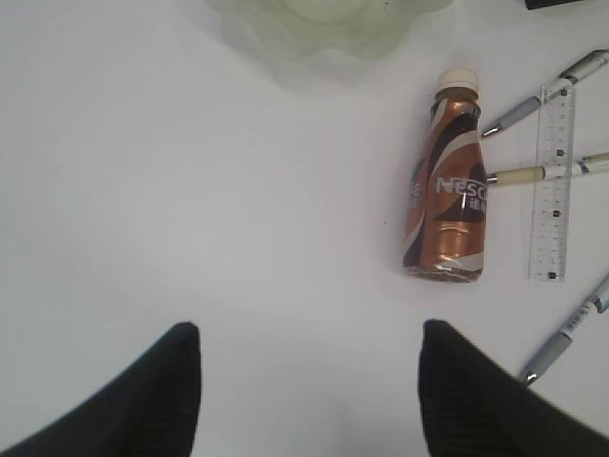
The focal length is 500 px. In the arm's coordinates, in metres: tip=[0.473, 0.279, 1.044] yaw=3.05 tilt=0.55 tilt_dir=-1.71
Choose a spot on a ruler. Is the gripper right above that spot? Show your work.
Ruler: pixel (548, 264)
Where the gripper would land: (296, 331)
Error right in the image ≈ 0.200 m
Error up in the image ≈ 0.055 m
Image right, in the arm's axes = (cos(yaw), sin(yaw)) = (cos(3.05), sin(3.05)) = (-0.996, 0.091)
Image up, in the arm's axes = (-sin(yaw), cos(yaw)) = (-0.091, -0.996)
Move = error right × image right + error up × image up = 0.200 × (-0.996, 0.091) + 0.055 × (-0.091, -0.996) = (-0.204, -0.037) m
New position = tip + move = (0.473, 0.279) + (-0.204, -0.037) = (0.269, 0.242) m
Distance to move = √((-0.204)² + (-0.037)²) = 0.207 m
Lined up (within 0.02 m)? 0.207 ≥ 0.02, so no
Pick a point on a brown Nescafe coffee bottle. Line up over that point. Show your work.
Brown Nescafe coffee bottle: pixel (445, 239)
Where the gripper would land: (296, 331)
Error right in the image ≈ 0.102 m
Error up in the image ≈ 0.066 m
Image right, in the arm's axes = (cos(yaw), sin(yaw)) = (cos(3.05), sin(3.05)) = (-0.996, 0.091)
Image up, in the arm's axes = (-sin(yaw), cos(yaw)) = (-0.091, -0.996)
Move = error right × image right + error up × image up = 0.102 × (-0.996, 0.091) + 0.066 × (-0.091, -0.996) = (-0.108, -0.056) m
New position = tip + move = (0.473, 0.279) + (-0.108, -0.056) = (0.365, 0.223) m
Distance to move = √((-0.108)² + (-0.056)²) = 0.122 m
Lined up to begin with (within 0.02 m)? 0.122 ≥ 0.02, so no
